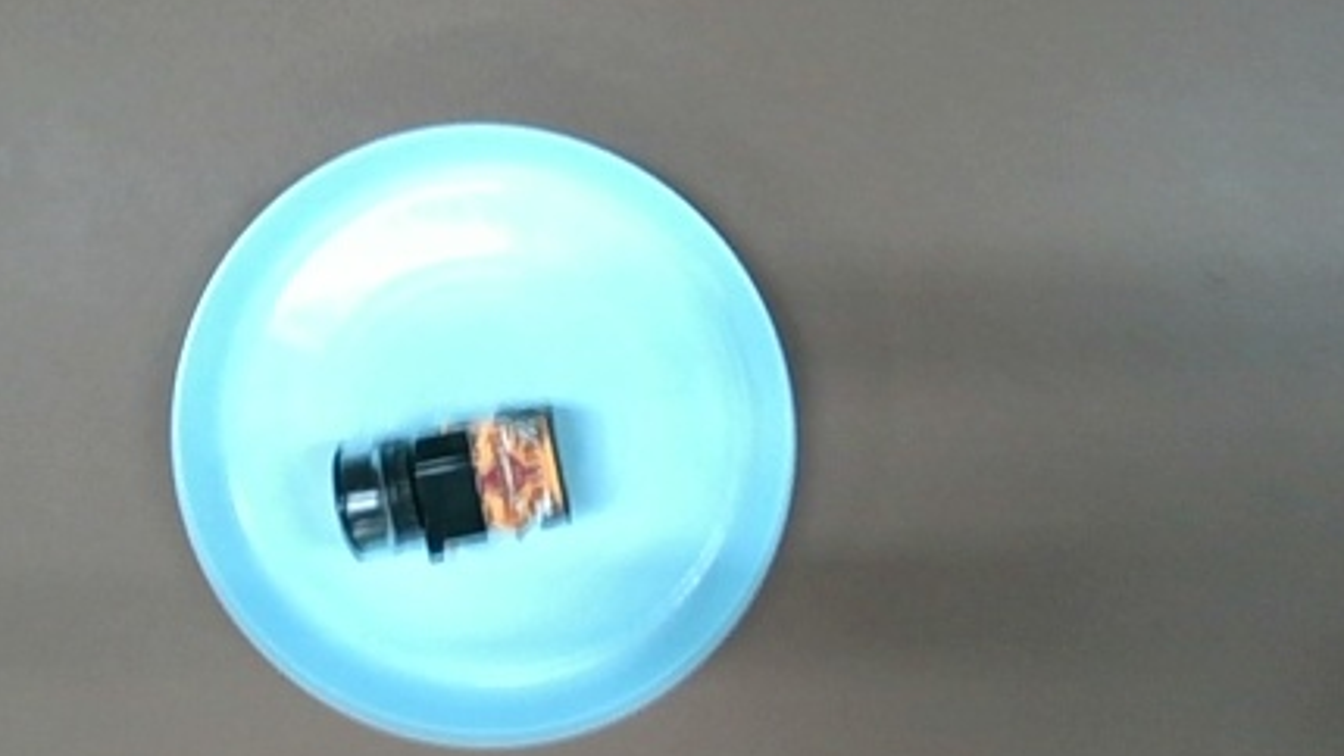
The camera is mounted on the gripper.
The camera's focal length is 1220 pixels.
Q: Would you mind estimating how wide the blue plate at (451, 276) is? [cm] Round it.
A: 19 cm, roughly.
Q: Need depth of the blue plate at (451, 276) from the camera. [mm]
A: Maybe 364 mm.
